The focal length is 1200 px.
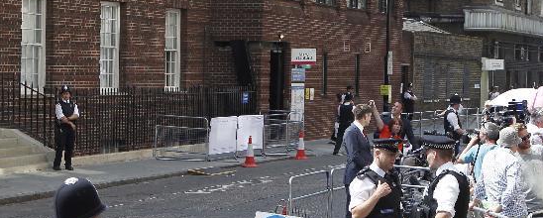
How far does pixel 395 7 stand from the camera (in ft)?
153

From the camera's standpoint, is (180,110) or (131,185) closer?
(131,185)

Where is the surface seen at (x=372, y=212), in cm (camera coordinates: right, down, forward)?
(81, 83, 967)

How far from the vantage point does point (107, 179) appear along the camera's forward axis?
2358 centimetres

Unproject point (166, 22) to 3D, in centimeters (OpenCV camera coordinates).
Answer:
(-279, -232, 3209)

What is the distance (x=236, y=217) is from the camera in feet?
59.0

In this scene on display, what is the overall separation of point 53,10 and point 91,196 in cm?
2176

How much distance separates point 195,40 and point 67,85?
22.6ft

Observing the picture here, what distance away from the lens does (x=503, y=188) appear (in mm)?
11906

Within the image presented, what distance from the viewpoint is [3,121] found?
25.0 m

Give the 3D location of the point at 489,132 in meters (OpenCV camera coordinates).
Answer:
(2.38, 0.25, 13.11)

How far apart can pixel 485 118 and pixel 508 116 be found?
7.19 feet

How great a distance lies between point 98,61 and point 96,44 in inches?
17.3

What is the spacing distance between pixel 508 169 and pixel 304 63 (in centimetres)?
2526

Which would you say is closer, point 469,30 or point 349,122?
point 349,122

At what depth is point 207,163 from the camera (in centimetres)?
2833

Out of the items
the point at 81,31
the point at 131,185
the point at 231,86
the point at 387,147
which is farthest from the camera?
the point at 231,86

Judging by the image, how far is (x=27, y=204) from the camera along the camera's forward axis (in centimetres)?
2002

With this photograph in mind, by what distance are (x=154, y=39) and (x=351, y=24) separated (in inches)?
489

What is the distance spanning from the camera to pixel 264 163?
95.9 ft

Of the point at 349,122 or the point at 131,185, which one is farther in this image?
the point at 349,122

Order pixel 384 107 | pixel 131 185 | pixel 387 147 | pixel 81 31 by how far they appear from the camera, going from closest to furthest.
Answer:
pixel 387 147 < pixel 131 185 < pixel 81 31 < pixel 384 107

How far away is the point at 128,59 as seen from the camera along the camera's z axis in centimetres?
2973
